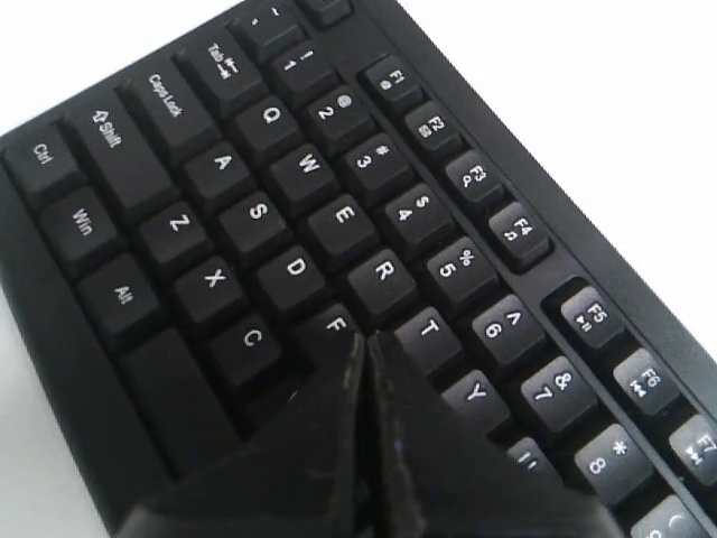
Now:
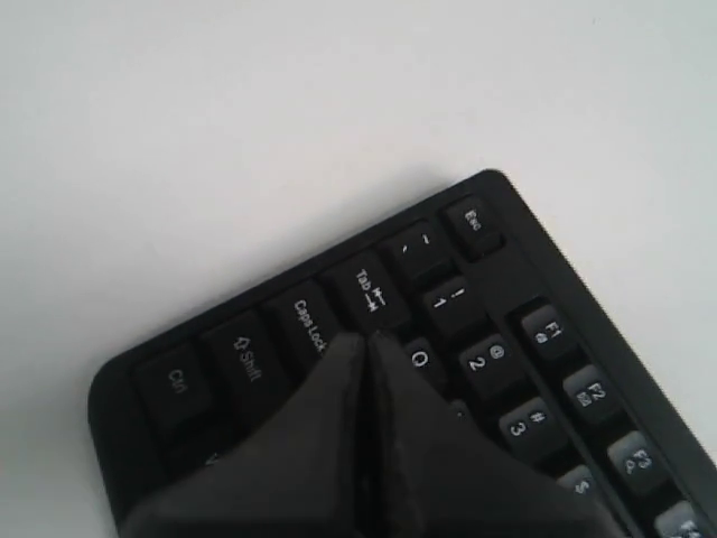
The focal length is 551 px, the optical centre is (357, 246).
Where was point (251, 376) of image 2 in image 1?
[111, 142]
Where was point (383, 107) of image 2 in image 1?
out of view
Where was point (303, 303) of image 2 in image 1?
[157, 77]
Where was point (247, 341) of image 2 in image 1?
[105, 114]
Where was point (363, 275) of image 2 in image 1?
[215, 48]
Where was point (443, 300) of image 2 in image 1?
[292, 63]
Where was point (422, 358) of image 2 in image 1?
[274, 113]
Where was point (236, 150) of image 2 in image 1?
out of view
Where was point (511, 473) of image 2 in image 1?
on the gripper
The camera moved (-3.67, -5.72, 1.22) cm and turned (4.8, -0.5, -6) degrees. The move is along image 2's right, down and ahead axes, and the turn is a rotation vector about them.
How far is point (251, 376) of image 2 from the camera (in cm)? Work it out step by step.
Same point in image 1: (111, 142)
Lens distortion: small
Without the rotation = (111, 142) rotated by (-4.8, 0.5, 6) degrees = (130, 165)
Parallax in y = 165 − 376 = -211 px
Pixels from centre = 165 − 246 = -81 px
Depth = (focal length × move down − pixels from centre × move ahead) ÷ parallax = (551 × (-5.72) − (-81) × 1.22) ÷ (-211) = (-3151.72 − (-98.82)) ÷ (-211) = -3052.9 ÷ (-211) = 14.5 cm
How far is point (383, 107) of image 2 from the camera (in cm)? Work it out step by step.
Same point in image 1: out of view, so can't triangulate
Estimated depth ≈ 20.3 cm
